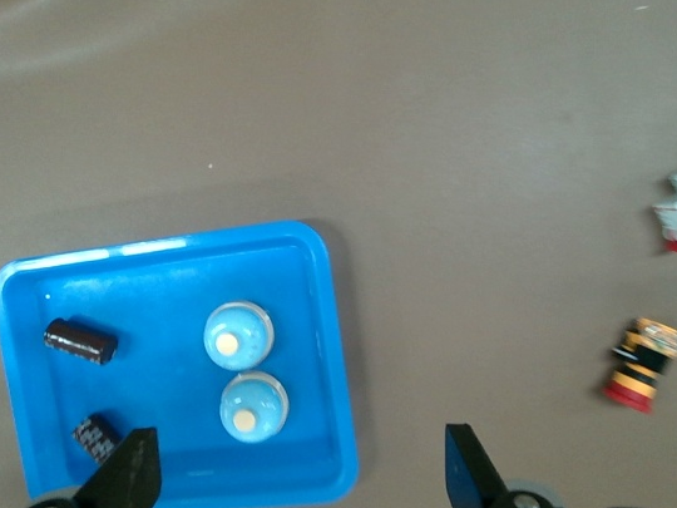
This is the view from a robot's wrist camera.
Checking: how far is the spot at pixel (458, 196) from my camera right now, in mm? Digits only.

444

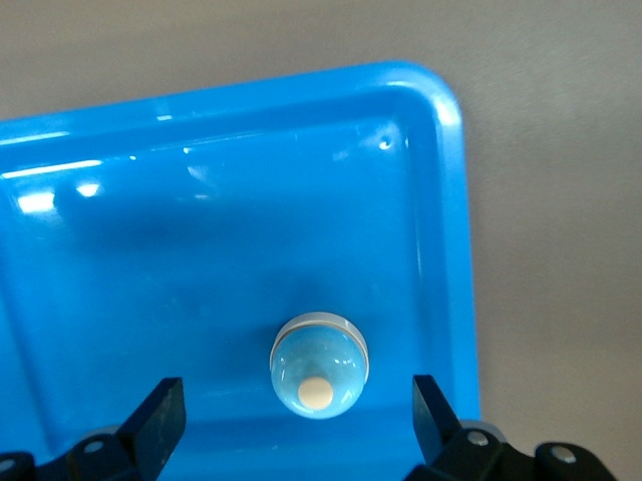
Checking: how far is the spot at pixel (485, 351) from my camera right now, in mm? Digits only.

256

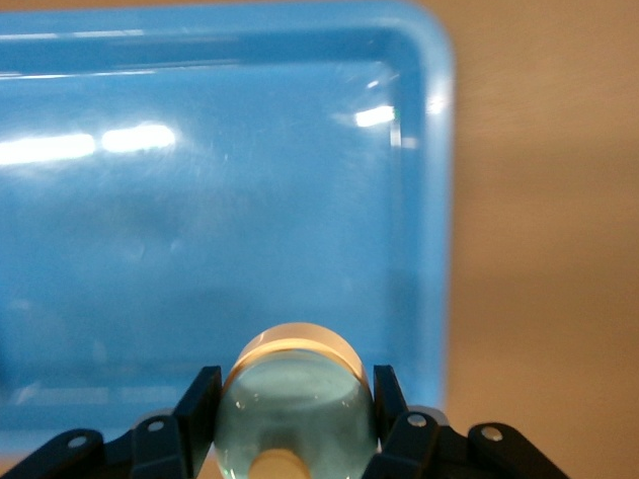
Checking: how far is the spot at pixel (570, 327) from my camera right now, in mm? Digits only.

268

